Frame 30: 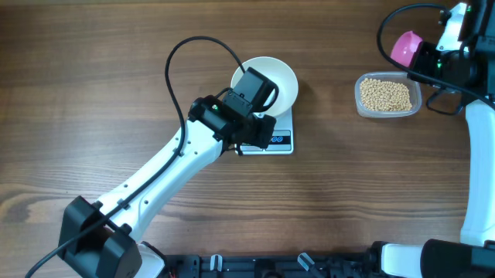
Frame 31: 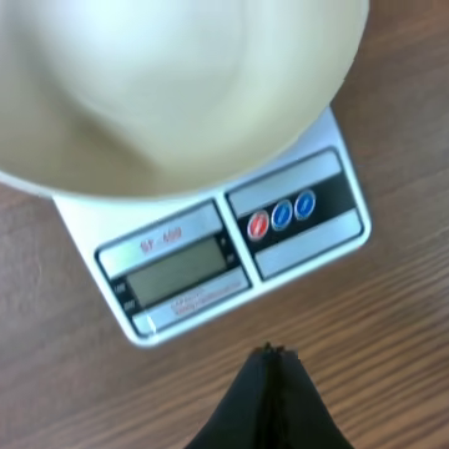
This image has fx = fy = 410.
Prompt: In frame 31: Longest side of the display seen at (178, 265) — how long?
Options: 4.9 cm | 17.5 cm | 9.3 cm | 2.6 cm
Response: 4.9 cm

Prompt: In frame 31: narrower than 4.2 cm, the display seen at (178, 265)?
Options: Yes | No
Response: Yes

